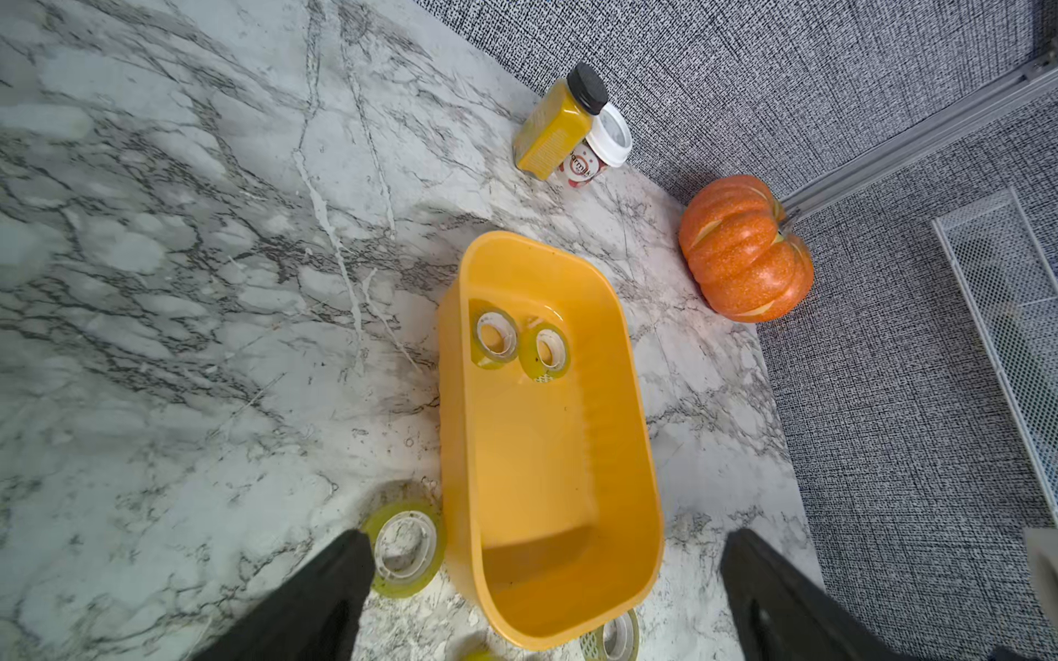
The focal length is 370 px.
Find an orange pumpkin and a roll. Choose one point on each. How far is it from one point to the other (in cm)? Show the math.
Orange pumpkin: at (751, 267), depth ~ 49.8 cm
Roll: at (405, 526), depth ~ 22.2 cm
Offset across the image ~ 41.2 cm
Depth offset = 49.8 - 22.2 = 27.6 cm
Total distance = sqrt(offset across the image**2 + depth offset**2) = sqrt(41.2**2 + 27.6**2) = 49.6 cm
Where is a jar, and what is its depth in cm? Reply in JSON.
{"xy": [604, 150], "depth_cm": 38.7}
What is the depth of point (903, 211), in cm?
60.1
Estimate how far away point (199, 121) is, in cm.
22.0
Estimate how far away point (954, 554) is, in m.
0.499
